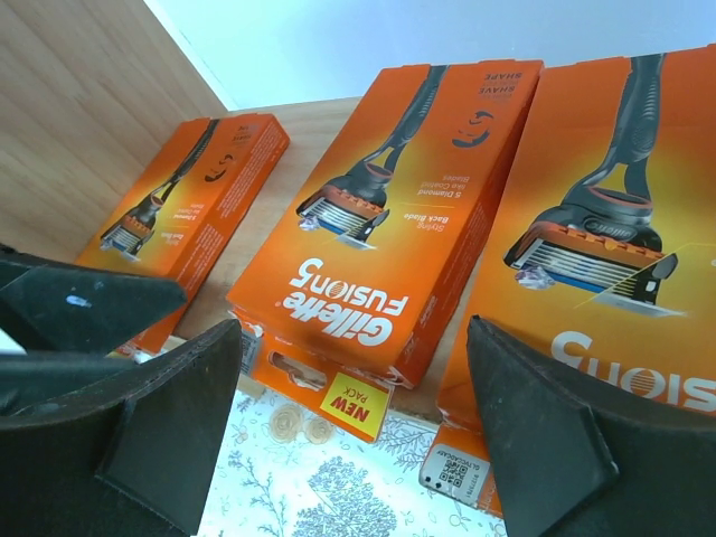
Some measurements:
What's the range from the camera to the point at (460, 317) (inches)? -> 7.4 in
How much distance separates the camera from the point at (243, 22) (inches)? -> 22.0 in
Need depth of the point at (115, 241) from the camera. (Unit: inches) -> 11.5 in
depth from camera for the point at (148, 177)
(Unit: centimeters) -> 32.1 cm
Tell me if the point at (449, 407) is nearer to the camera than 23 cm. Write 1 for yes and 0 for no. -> 1
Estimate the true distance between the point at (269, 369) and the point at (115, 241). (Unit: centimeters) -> 16.5 cm
